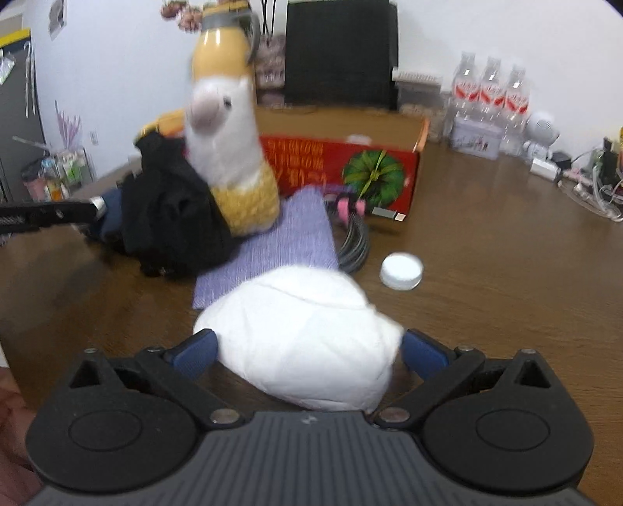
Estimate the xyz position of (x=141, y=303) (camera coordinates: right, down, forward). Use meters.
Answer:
(-0.123, 0.032, 0.185)

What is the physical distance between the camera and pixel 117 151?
118.7 cm

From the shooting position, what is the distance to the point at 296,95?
24.15 inches

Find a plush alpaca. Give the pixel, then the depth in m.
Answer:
[230, 136], 0.164 m

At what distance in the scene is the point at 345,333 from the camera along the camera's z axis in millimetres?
123

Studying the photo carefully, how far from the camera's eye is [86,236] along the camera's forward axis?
0.868 feet

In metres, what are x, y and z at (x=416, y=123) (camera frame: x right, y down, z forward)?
(0.165, -0.213, 0.396)

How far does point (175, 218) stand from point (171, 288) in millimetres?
61

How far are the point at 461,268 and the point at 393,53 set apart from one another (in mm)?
526

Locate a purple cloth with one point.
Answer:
[280,241]

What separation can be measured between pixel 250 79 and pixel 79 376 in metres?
0.63

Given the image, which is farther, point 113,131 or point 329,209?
point 113,131

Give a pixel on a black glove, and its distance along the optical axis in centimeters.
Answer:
(171, 218), 16.5 centimeters

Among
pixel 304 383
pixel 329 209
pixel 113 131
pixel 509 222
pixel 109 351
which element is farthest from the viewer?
pixel 113 131

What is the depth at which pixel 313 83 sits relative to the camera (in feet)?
1.90

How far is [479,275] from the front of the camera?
0.20 metres

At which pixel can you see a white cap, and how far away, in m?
(401, 271), 0.194 m

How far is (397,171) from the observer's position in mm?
241

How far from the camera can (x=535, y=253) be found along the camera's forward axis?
0.23 meters

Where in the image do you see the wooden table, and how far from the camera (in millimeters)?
(487, 241), 241 millimeters

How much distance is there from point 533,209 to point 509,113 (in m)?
0.33

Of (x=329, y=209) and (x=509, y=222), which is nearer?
(x=329, y=209)
